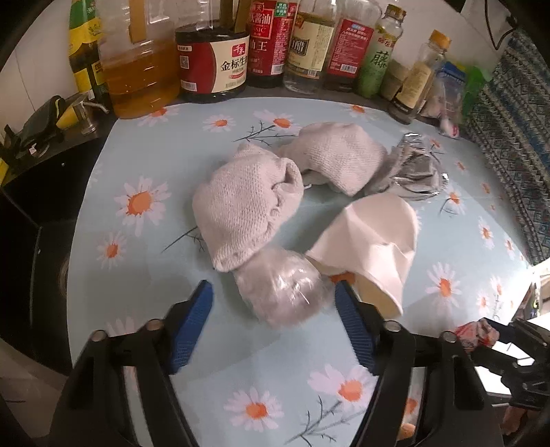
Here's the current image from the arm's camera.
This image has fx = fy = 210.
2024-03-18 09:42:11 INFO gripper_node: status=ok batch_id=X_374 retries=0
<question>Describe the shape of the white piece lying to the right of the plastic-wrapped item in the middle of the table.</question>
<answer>It is a curved, folded sheet that bends over like an arch.</answer>
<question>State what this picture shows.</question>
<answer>A robot gripper reaches over a floral-covered table holding crumpled paper, a plastic-wrapped item and a crumpled silvery piece, with a row of bottles behind them.</answer>
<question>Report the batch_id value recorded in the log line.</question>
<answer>The batch_id is X_374.</answer>
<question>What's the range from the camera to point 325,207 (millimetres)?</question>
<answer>193</answer>
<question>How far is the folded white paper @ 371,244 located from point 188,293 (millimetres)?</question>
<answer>132</answer>
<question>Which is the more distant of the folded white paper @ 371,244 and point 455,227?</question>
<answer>point 455,227</answer>
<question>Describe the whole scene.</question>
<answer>A light blue surface with a daisy pattern holds several crumpled and folded pieces of paper, a shiny silvery piece and something wrapped in clear plastic. Bottles and jars of various colors line the back edge, and dark gripper fingers come in from the bottom. Another dark mechanical hand is partly visible at the right edge, next to a small crumpled item.</answer>
